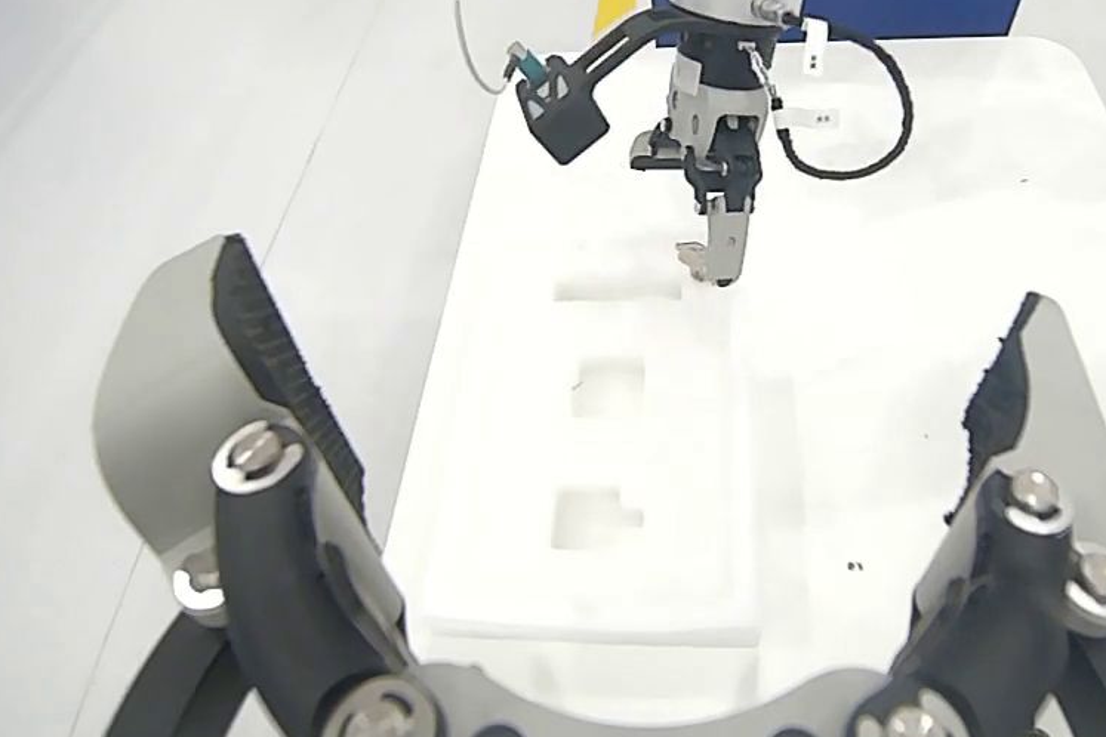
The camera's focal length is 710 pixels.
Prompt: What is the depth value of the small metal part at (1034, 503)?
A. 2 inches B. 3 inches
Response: B

